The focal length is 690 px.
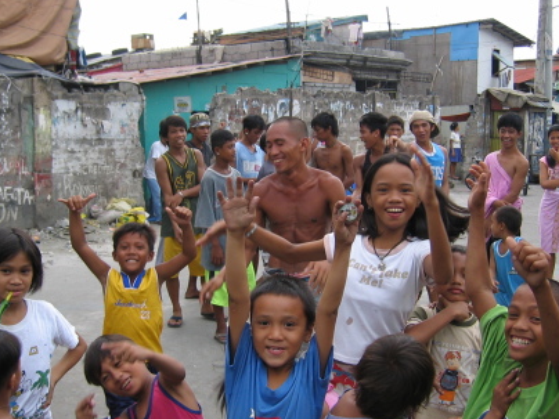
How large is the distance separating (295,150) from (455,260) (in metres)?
1.26

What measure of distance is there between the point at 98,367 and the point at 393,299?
1.18m

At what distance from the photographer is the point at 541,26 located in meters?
18.7

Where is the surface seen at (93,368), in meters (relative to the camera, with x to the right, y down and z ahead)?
(-0.67, 0.57, 2.45)

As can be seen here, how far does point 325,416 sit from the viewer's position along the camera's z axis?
2.32m

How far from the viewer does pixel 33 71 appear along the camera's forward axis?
11604 mm

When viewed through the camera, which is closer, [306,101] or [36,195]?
[36,195]

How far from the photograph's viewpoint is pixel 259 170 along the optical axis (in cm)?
723

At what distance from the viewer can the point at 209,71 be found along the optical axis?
1910 centimetres

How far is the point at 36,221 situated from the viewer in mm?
10836

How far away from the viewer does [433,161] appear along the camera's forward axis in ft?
22.6

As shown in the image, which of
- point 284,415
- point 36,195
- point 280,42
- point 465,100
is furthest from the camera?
point 465,100

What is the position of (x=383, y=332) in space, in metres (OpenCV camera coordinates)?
(0.42, 0.50, 2.80)

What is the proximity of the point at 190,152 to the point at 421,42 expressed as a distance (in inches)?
1053

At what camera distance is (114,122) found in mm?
11850

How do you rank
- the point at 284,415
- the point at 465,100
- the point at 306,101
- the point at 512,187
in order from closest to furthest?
the point at 284,415 < the point at 512,187 < the point at 306,101 < the point at 465,100

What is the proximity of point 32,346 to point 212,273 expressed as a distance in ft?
12.1

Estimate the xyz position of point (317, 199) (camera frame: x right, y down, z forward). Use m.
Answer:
(0.23, -0.06, 4.20)

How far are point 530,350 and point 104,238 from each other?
9.07m

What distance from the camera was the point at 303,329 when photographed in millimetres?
2292

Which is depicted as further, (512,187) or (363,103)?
(363,103)

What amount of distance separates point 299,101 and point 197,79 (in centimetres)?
376

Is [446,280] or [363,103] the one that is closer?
[446,280]
